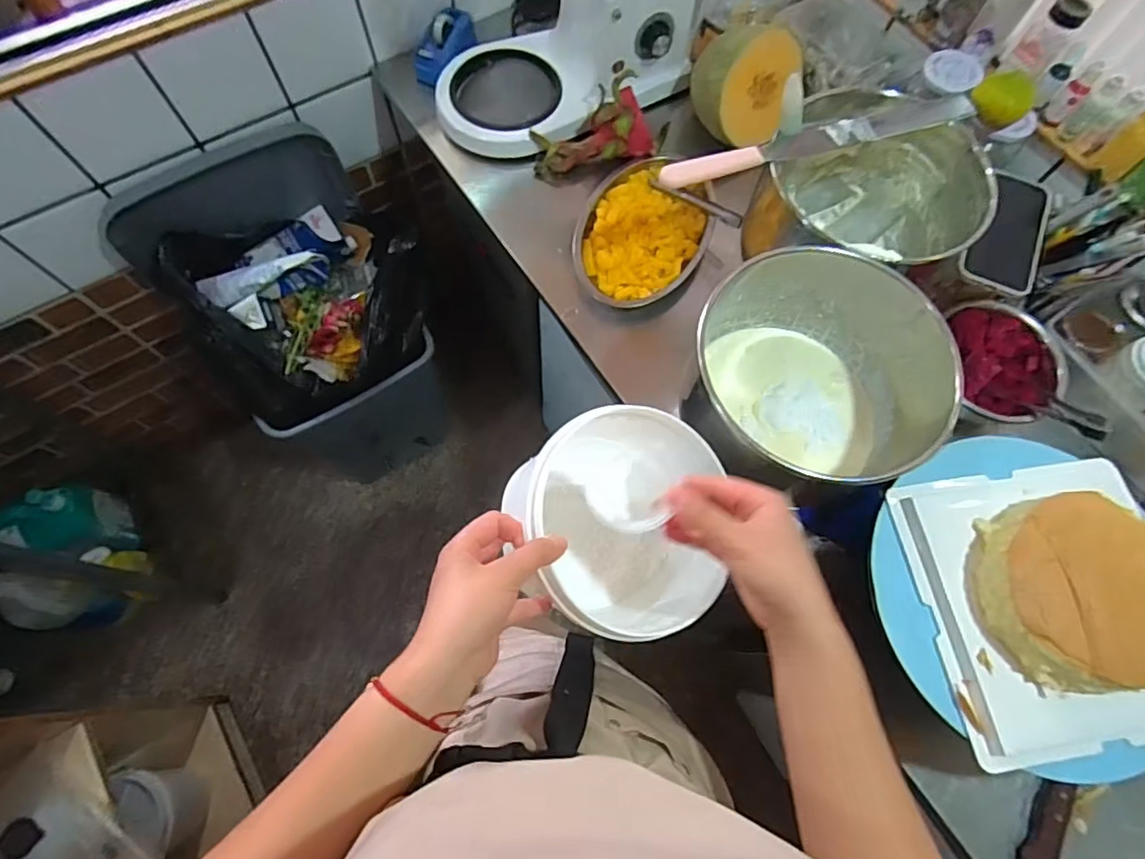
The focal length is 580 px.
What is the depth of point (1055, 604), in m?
0.456
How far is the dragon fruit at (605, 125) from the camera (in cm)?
82.5
